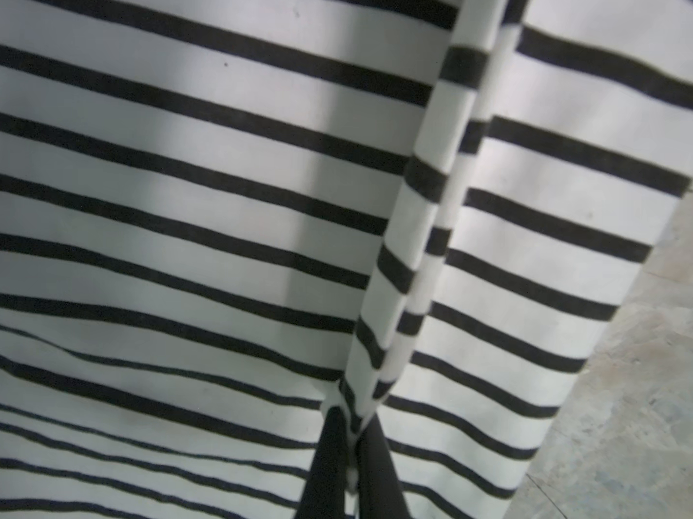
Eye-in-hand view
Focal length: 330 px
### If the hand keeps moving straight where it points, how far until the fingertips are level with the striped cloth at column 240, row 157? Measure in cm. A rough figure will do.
about 3 centimeters

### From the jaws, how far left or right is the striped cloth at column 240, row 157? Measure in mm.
left: 28 millimeters

